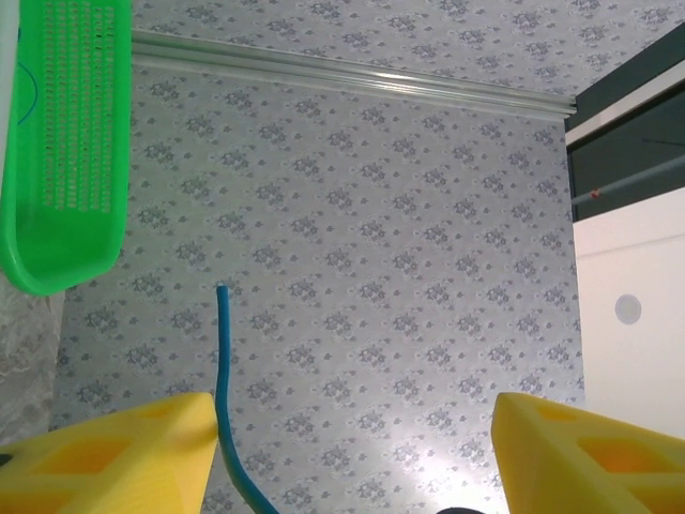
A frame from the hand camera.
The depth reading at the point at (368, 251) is 79.2 centimetres.
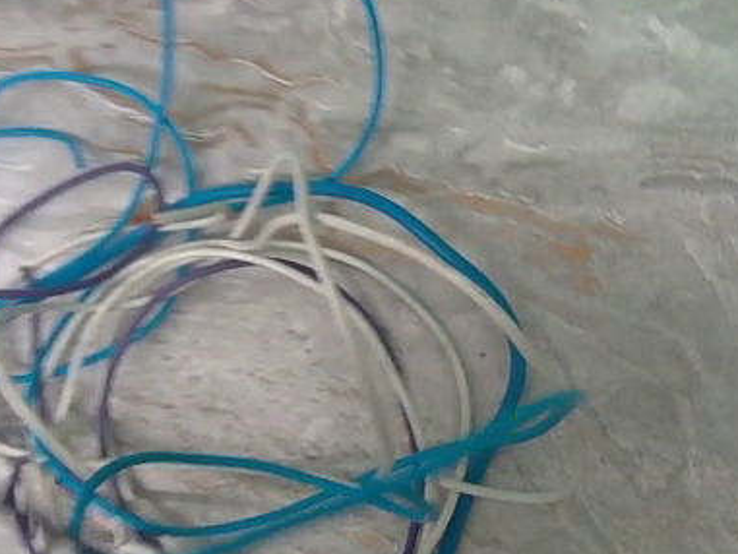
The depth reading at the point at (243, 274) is 16.7 centimetres.
